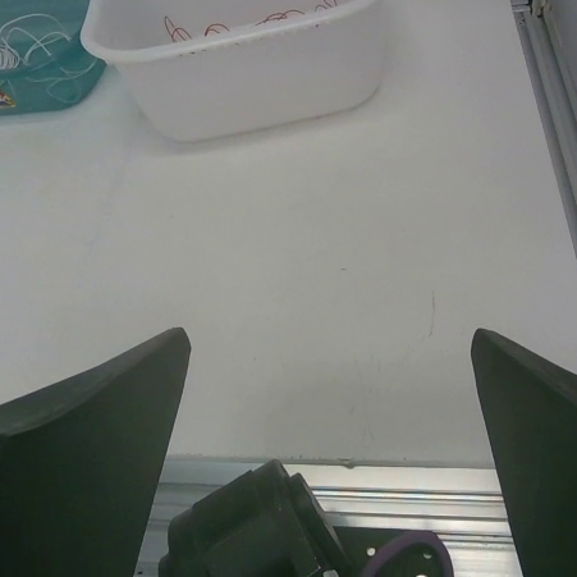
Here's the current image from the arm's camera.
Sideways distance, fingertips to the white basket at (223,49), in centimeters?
Estimate: 10.5 cm to the left.
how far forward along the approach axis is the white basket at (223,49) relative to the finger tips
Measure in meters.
About 0.410 m, forward only.
